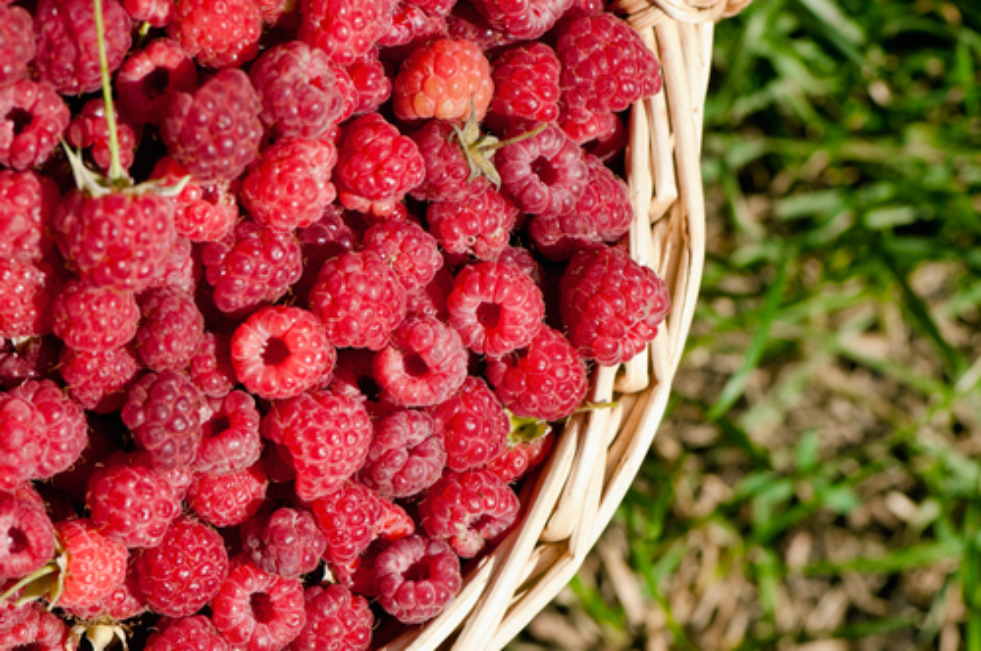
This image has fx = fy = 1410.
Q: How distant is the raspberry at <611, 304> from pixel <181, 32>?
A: approximately 8.8 centimetres
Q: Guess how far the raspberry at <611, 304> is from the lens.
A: approximately 25.3 centimetres
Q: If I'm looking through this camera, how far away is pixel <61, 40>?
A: approximately 22.6 centimetres
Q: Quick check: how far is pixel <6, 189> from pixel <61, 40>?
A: approximately 2.5 centimetres
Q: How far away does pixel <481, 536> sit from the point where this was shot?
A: approximately 26.6 centimetres
